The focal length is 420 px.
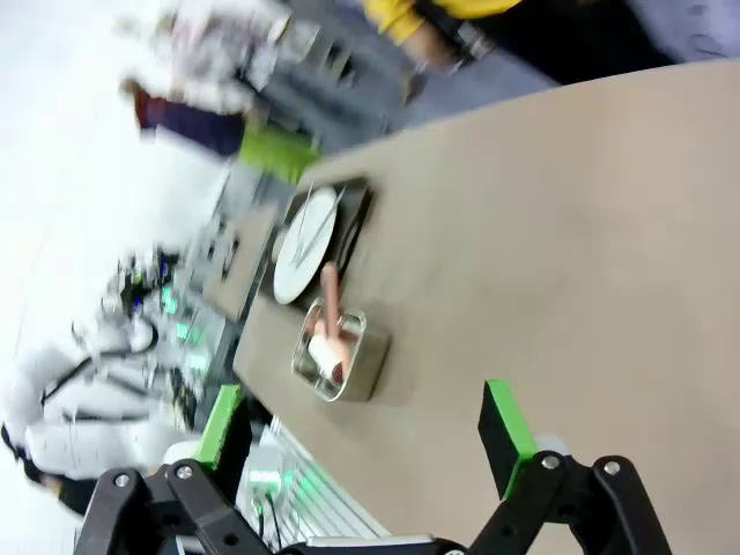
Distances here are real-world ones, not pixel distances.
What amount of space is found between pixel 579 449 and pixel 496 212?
0.989 feet

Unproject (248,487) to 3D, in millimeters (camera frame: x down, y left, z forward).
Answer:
(490, 299, 905)

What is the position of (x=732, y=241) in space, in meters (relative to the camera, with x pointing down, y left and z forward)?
(-0.036, -0.299, 0.253)

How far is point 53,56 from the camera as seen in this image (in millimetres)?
2422

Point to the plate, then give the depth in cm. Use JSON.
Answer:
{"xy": [302, 243], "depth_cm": 94.6}

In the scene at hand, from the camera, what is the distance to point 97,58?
2.65 meters

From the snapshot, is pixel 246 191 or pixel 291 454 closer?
pixel 291 454

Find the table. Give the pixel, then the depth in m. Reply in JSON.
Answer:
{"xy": [556, 231], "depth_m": 0.417}

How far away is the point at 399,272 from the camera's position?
0.63 metres

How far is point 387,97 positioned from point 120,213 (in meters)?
2.39

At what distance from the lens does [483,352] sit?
1.455 ft

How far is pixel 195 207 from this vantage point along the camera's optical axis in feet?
11.23

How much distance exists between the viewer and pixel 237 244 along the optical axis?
2.30 meters

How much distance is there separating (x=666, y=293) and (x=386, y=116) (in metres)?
2.82

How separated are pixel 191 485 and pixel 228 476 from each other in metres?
0.02

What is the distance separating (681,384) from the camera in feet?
0.85

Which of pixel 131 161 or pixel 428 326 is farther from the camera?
pixel 131 161

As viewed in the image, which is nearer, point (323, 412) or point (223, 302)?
point (323, 412)

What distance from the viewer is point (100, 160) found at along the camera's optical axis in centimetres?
288.3
